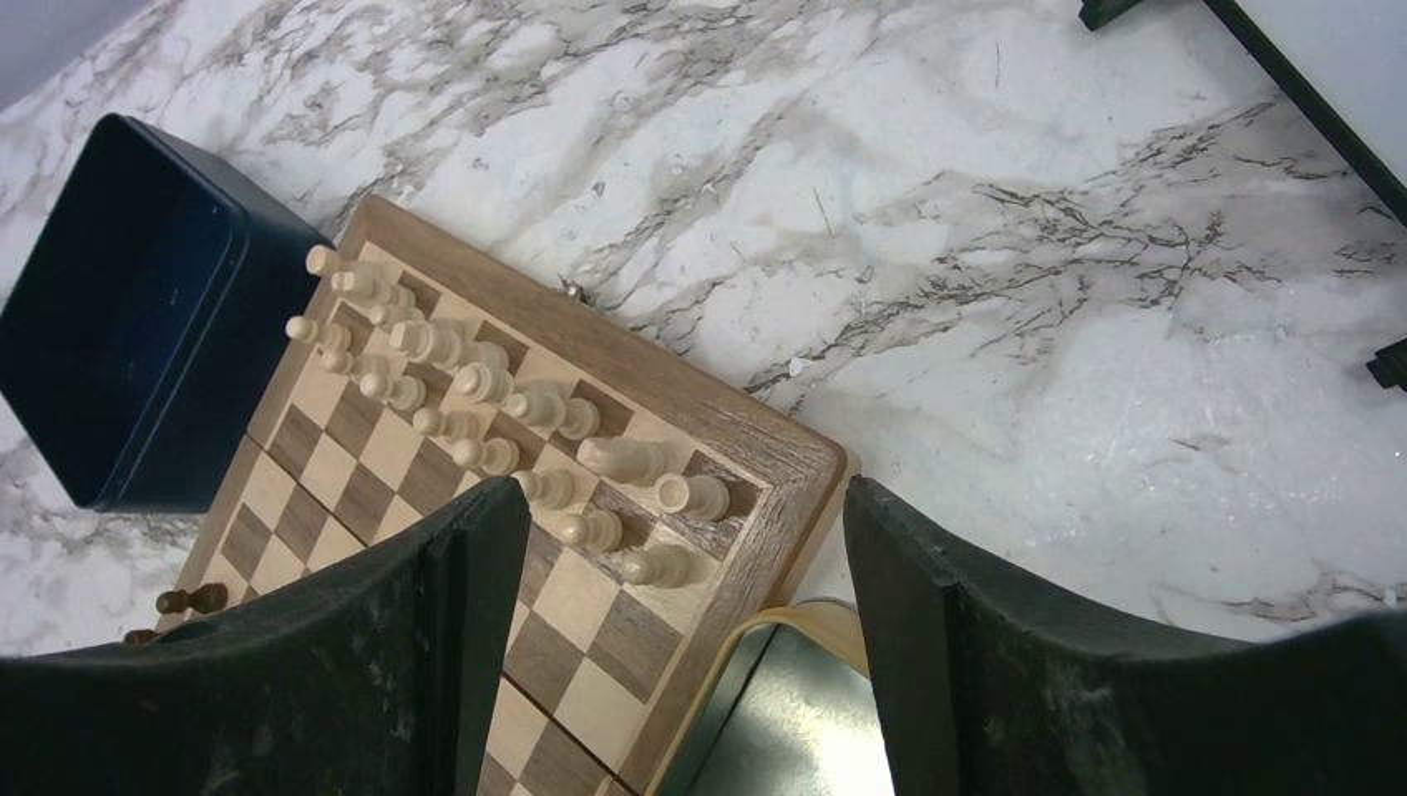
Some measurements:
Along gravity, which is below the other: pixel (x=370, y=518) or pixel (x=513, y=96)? pixel (x=513, y=96)
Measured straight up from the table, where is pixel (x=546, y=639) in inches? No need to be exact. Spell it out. one inch
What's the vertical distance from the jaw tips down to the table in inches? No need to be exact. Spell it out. five inches
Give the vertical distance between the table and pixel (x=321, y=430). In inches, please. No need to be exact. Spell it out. one inch
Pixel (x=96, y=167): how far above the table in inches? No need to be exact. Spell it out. two inches
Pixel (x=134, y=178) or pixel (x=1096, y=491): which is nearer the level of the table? pixel (x=1096, y=491)
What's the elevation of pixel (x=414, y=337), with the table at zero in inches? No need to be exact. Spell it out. three inches
